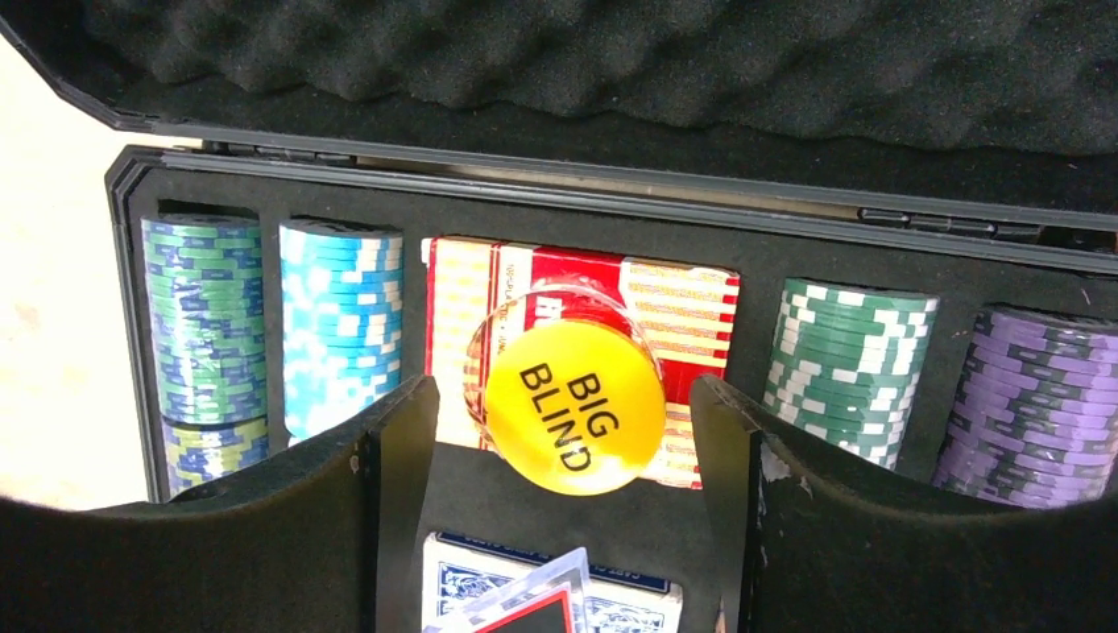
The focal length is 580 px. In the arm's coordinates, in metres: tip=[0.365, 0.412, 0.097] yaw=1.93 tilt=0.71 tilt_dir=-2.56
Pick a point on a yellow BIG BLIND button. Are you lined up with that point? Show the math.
Yellow BIG BLIND button: pixel (576, 408)
Where the gripper would land if lowered straight down: (566, 380)
Gap right in the image ~ 0.003 m
Gap up in the image ~ -0.007 m
Image right, in the arm's axes = (cos(yaw), sin(yaw)) = (cos(1.93), sin(1.93)) = (-0.352, 0.936)
Image up, in the arm's axes = (-sin(yaw), cos(yaw)) = (-0.936, -0.352)
Move = gap right * image right + gap up * image up = 0.003 * (-0.352, 0.936) + (-0.007) * (-0.936, -0.352) = (0.005, 0.005) m
Goal = tip + move = (0.365, 0.412) + (0.005, 0.005) = (0.370, 0.417) m
Length of the move = sqrt(0.005**2 + 0.005**2) = 0.007 m
Lined up (within 0.02 m)? 0.007 < 0.02, so yes
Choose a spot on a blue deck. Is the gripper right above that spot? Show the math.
Blue deck: pixel (463, 586)
Where the gripper would land if lowered straight down: (566, 380)
Gap right in the image ~ -0.042 m
Gap up in the image ~ -0.084 m
Image right, in the arm's axes = (cos(yaw), sin(yaw)) = (cos(1.93), sin(1.93)) = (-0.352, 0.936)
Image up, in the arm's axes = (-sin(yaw), cos(yaw)) = (-0.936, -0.352)
Move = gap right * image right + gap up * image up = -0.042 * (-0.352, 0.936) + (-0.084) * (-0.936, -0.352) = (0.093, -0.010) m
Goal = tip + move = (0.365, 0.412) + (0.093, -0.010) = (0.458, 0.402) m
Length of the move = sqrt(0.093**2 + (-0.010)**2) = 0.094 m
Lined up (within 0.02 m)? 0.094 >= 0.02, so no
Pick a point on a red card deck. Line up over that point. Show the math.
Red card deck: pixel (673, 297)
Where the gripper would land if lowered straight down: (566, 380)
Gap right in the image ~ 0.027 m
Gap up in the image ~ 0.021 m
Image right, in the arm's axes = (cos(yaw), sin(yaw)) = (cos(1.93), sin(1.93)) = (-0.352, 0.936)
Image up, in the arm's axes = (-sin(yaw), cos(yaw)) = (-0.936, -0.352)
Move = gap right * image right + gap up * image up = 0.027 * (-0.352, 0.936) + 0.021 * (-0.936, -0.352) = (-0.029, 0.018) m
Goal = tip + move = (0.365, 0.412) + (-0.029, 0.018) = (0.336, 0.430) m
Length of the move = sqrt((-0.029)**2 + 0.018**2) = 0.034 m
Lined up before the move (within 0.02 m)? 0.034 >= 0.02, so no
